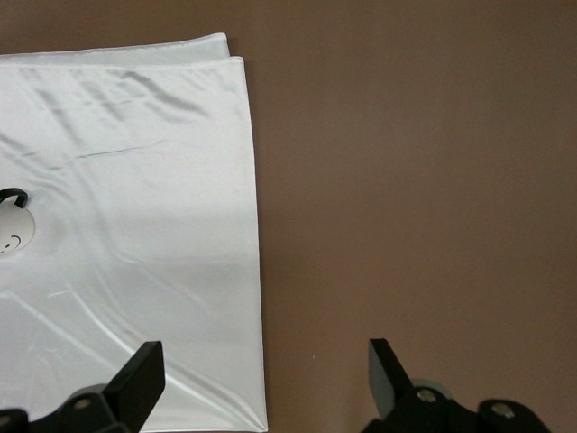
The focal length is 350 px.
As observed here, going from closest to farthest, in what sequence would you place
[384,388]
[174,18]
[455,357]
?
1. [384,388]
2. [174,18]
3. [455,357]

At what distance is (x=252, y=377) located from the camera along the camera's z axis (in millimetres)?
647

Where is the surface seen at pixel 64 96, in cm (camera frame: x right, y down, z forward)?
(-38.2, -20.6, 58.4)

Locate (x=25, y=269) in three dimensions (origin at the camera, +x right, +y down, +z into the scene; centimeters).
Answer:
(-48.1, 9.3, 62.7)

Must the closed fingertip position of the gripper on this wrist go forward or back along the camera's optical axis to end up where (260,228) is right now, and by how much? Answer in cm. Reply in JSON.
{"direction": "forward", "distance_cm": 45.0}

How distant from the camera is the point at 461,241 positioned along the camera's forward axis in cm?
61.0

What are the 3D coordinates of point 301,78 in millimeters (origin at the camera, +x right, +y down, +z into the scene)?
(18, -232, 578)

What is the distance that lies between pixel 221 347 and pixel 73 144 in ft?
1.451

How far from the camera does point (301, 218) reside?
2.001ft

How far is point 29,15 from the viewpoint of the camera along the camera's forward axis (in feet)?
1.874

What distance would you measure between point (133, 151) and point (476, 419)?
2.021 ft

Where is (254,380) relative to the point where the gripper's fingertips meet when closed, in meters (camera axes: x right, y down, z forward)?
(-0.056, 0.243, 0.484)

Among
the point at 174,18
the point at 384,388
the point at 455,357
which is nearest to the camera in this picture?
the point at 384,388

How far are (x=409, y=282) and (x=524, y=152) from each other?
295 millimetres

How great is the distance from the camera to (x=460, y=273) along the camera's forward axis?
61.8cm

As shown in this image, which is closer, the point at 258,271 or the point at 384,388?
the point at 384,388

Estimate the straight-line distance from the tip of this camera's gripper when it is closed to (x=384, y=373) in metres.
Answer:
0.061

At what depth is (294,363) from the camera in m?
0.648

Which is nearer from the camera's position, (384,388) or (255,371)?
(384,388)

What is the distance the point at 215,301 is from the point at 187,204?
18.2cm

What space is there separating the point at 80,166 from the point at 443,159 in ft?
2.045

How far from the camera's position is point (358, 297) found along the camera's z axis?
628mm

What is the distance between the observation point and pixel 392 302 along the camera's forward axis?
24.72 inches

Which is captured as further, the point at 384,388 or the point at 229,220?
the point at 229,220

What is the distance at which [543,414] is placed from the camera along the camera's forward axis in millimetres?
652

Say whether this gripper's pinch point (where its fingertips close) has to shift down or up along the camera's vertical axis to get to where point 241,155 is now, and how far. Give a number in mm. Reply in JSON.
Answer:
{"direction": "up", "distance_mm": 166}

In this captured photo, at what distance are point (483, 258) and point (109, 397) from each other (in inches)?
25.25
